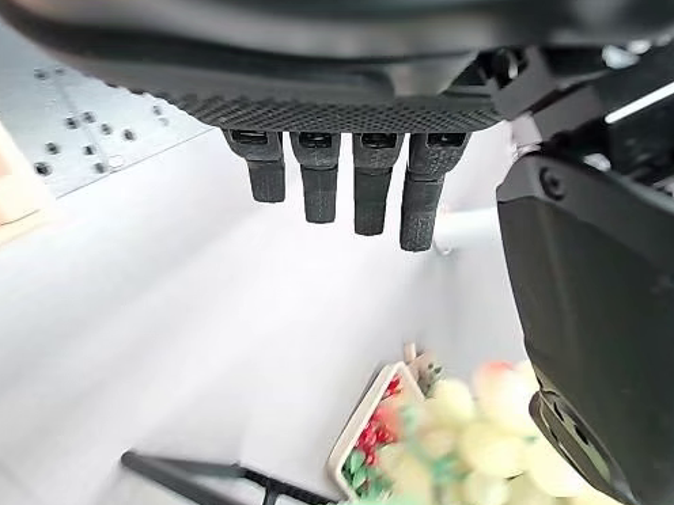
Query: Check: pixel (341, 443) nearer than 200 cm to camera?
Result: yes
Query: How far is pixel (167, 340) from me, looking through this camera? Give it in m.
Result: 0.91
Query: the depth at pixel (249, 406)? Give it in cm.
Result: 106
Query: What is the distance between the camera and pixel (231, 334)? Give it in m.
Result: 1.03
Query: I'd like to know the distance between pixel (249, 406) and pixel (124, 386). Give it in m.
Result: 0.33
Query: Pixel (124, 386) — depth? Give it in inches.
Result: 33
